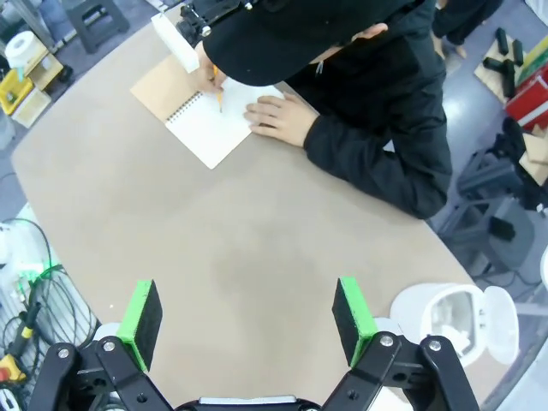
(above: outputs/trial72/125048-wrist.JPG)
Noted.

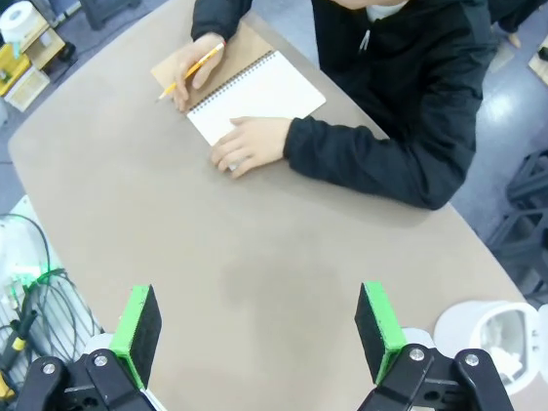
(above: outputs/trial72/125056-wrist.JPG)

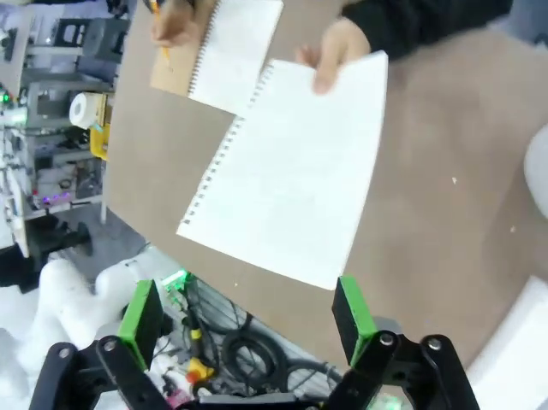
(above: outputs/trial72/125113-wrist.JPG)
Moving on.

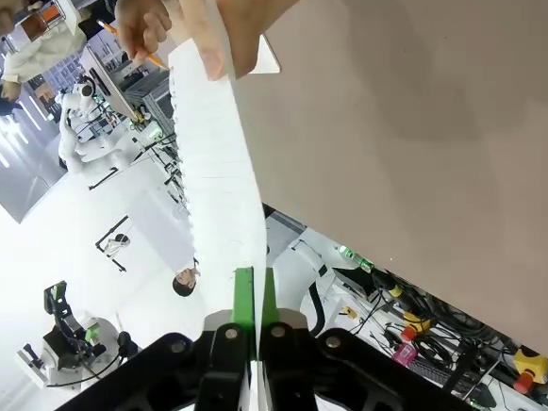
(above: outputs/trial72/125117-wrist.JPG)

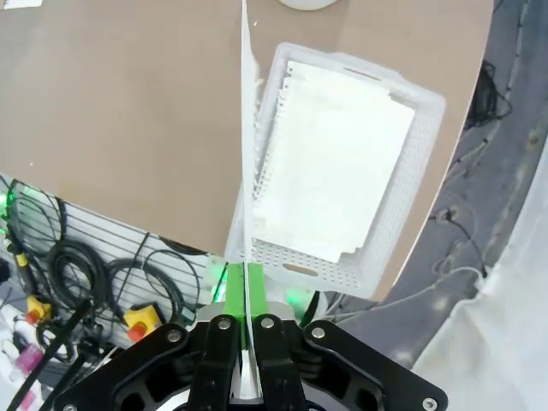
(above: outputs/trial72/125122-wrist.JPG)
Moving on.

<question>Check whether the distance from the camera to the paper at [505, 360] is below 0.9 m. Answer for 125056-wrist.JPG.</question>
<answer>yep</answer>
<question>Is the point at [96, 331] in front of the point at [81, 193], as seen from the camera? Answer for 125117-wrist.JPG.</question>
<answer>yep</answer>
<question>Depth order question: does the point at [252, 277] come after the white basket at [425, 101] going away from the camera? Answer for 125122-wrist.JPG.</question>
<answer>nope</answer>
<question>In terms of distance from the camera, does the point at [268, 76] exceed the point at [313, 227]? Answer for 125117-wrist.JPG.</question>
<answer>nope</answer>
